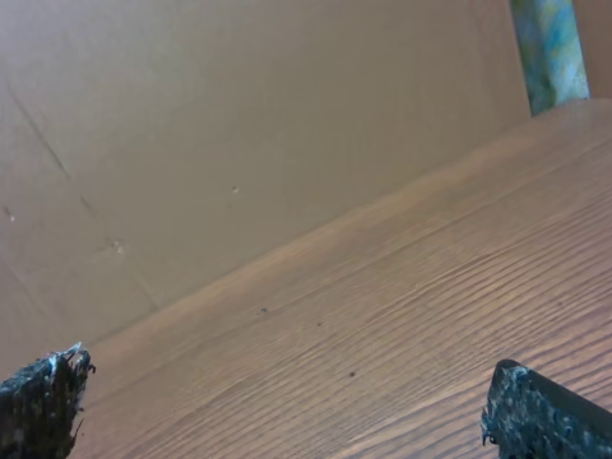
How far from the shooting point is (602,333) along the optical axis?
0.950 ft

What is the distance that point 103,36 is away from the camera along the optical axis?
1.682ft

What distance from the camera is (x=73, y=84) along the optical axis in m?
0.52

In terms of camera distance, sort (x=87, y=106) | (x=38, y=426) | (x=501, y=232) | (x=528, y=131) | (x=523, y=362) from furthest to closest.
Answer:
1. (x=528, y=131)
2. (x=87, y=106)
3. (x=501, y=232)
4. (x=523, y=362)
5. (x=38, y=426)

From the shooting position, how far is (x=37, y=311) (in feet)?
1.97

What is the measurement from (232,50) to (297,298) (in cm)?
33.9

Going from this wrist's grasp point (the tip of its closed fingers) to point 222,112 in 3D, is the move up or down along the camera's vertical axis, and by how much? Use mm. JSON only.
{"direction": "up", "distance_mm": 197}

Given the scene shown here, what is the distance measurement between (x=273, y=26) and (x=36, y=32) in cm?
29.8

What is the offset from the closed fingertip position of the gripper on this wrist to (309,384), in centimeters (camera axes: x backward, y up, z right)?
(-26.8, -10.2, 0.6)

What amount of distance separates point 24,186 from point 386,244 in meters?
0.49

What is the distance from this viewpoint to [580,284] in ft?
1.09

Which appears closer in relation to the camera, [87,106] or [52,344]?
[87,106]

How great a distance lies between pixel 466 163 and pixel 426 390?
0.41 meters

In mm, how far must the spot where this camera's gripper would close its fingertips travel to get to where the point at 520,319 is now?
293

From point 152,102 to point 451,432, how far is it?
20.07 inches

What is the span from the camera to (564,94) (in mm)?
668

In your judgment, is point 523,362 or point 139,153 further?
point 139,153

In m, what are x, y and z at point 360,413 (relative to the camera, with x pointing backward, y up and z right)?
(-0.315, -0.140, 0.041)

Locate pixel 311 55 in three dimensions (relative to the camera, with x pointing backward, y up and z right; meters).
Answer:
(-0.570, 0.241, 0.007)

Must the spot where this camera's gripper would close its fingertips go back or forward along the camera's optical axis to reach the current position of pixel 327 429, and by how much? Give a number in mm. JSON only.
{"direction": "forward", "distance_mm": 221}

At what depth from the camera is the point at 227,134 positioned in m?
0.58

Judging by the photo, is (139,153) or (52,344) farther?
(52,344)

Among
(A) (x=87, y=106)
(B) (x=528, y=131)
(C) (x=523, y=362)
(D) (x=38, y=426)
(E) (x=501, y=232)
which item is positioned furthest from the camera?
(B) (x=528, y=131)

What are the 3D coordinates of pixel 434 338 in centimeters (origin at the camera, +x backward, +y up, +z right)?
(-35.0, -9.1, 10.7)

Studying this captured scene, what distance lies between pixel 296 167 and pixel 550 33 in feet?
1.42

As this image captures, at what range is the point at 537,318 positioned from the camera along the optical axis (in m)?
0.32

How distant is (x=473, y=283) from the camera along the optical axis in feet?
1.27
